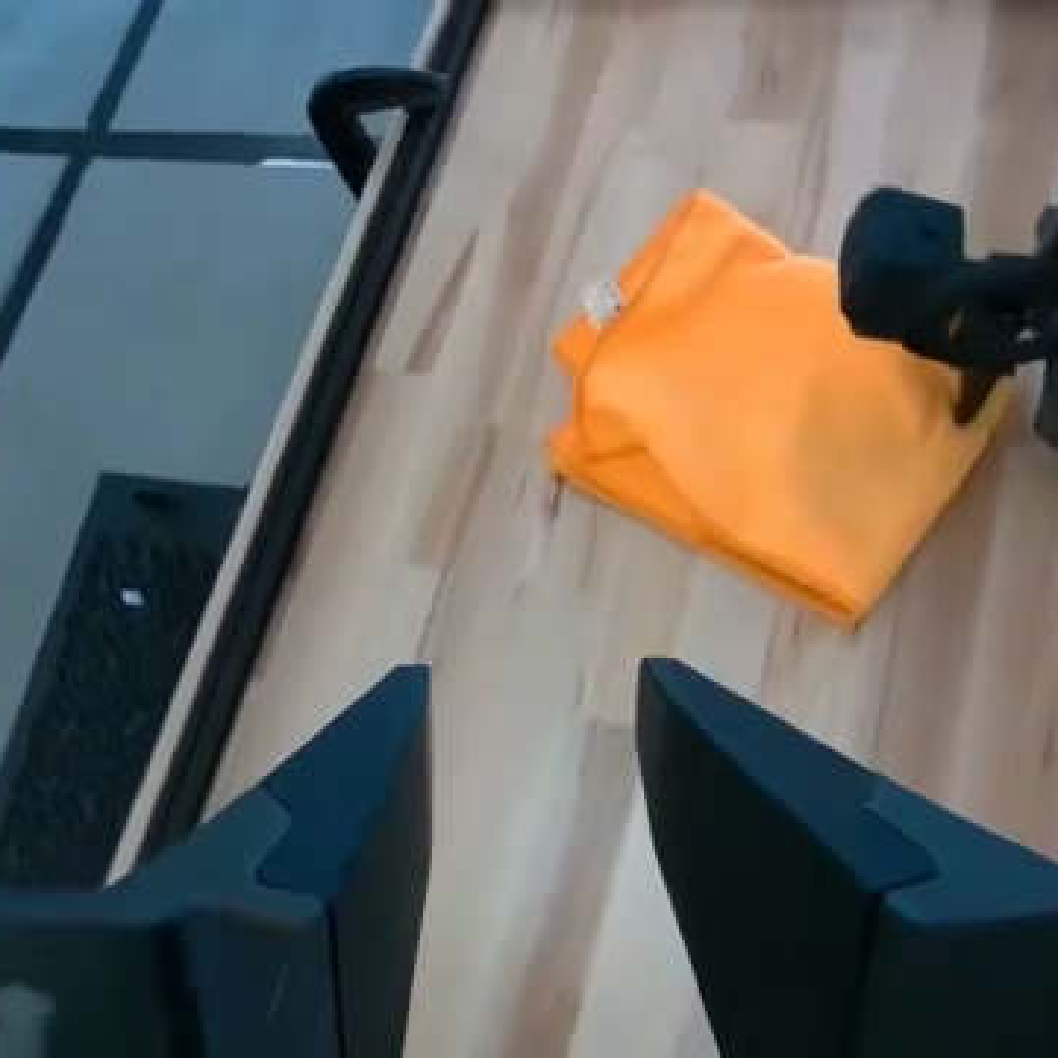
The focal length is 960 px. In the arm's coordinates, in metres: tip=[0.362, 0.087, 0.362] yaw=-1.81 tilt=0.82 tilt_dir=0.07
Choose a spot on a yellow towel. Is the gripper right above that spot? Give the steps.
Yellow towel: pixel (762, 430)
Spot straight below the gripper: (725, 900)
Gap right in the picture: about 0.046 m
Gap up in the picture: about 0.219 m
Picture right, in the arm's axes = (cos(yaw), sin(yaw)) = (cos(-1.81), sin(-1.81)) = (-0.237, -0.972)
Picture up, in the arm's axes = (-sin(yaw), cos(yaw)) = (0.972, -0.237)
Move = gap right * picture right + gap up * picture up = 0.046 * (-0.237, -0.972) + 0.219 * (0.972, -0.237) = (0.202, -0.097) m
Goal = tip + move = (0.362, 0.087) + (0.202, -0.097) = (0.564, -0.010) m
Length of the move = sqrt(0.202^2 + (-0.097)^2) = 0.224 m
Lined up (within 0.02 m)? 0.224 >= 0.02, so no
